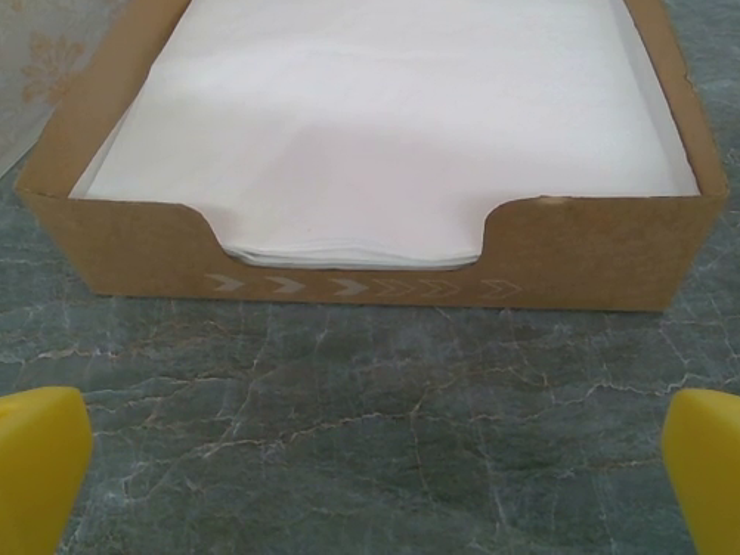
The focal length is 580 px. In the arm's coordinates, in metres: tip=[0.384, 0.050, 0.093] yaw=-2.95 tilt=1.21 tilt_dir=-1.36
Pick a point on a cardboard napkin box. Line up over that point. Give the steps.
Cardboard napkin box: pixel (375, 287)
Spot straight below the gripper: (393, 545)
Error right in the picture ≈ -0.004 m
Error up in the picture ≈ 0.070 m
Picture right, in the arm's axes = (cos(yaw), sin(yaw)) = (cos(-2.95), sin(-2.95)) = (-0.982, -0.190)
Picture up, in the arm's axes = (-sin(yaw), cos(yaw)) = (0.190, -0.982)
Move = error right × picture right + error up × picture up = -0.004 × (-0.982, -0.190) + 0.070 × (0.190, -0.982) = (0.017, -0.068) m
Goal = tip + move = (0.384, 0.050) + (0.017, -0.068) = (0.401, -0.018) m
Length of the move = √(0.017² + (-0.068)²) = 0.070 m
Lined up before the move (within 0.02 m)? 0.070 ≥ 0.02, so no
